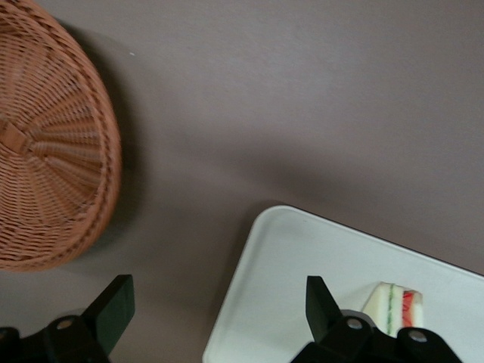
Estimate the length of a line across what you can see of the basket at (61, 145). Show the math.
Actual size ≈ 23.6 cm
Opposite edges: (60, 26), (60, 264)
Size in pixels = 264 − 26 = 238 px
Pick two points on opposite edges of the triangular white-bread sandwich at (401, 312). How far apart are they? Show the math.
Actual size ≈ 6.3 cm
Opposite edges: (368, 301), (423, 320)
Size in pixels = √((423 − 368)² + (320 − 301)²) = 58 px
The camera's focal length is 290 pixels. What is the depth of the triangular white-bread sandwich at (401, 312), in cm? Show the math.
Distance from the camera = focal length × actual size / size in pixels = 290 × 6.3 / 58 = 31.5 cm
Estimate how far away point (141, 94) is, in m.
0.32
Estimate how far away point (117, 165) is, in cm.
28.1
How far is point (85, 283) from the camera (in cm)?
39.1
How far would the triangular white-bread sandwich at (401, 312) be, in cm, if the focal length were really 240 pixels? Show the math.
Distance from the camera = focal length × actual size / size in pixels = 240 × 6.3 / 58 = 26.1 cm
